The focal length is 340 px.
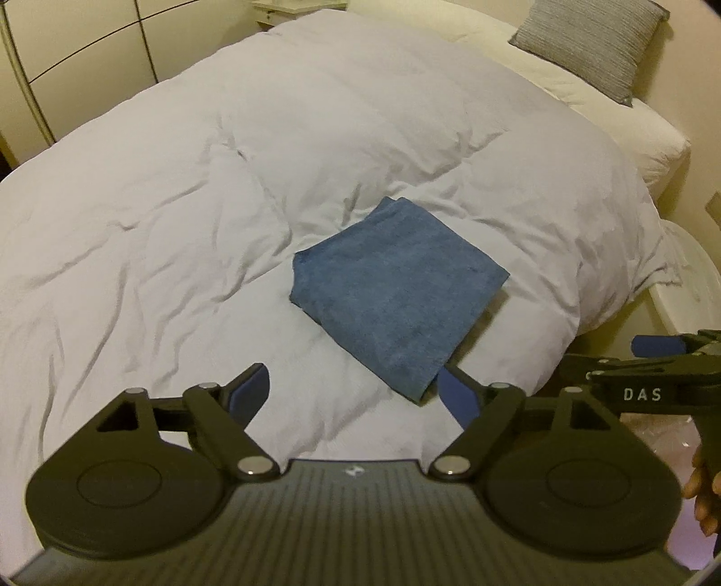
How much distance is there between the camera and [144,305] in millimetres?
493

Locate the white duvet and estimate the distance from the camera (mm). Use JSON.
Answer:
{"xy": [224, 180], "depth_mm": 634}

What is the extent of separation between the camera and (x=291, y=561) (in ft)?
0.122

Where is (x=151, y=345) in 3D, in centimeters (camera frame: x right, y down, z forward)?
(-33.0, 8.8, 45.8)

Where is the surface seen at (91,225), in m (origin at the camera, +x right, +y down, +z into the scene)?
(-0.597, -0.145, 0.566)

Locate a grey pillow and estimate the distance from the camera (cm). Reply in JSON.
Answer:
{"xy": [590, 46], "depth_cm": 57.5}

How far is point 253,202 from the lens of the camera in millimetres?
605

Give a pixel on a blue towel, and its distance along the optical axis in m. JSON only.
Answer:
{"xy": [396, 288], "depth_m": 0.479}

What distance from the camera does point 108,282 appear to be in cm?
50.5

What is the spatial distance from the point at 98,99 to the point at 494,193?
2032 millimetres

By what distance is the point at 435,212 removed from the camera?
605 millimetres

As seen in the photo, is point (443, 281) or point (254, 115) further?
point (254, 115)

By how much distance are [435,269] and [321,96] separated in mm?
496

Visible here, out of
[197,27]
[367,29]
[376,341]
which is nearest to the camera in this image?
[376,341]

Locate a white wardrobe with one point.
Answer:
(68, 53)

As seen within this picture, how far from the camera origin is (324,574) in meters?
0.035

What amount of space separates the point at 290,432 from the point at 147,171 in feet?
2.198

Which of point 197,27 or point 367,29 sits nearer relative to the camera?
point 367,29

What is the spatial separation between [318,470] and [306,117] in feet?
2.381

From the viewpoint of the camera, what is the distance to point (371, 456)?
383 mm

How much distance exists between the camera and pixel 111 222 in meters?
0.573
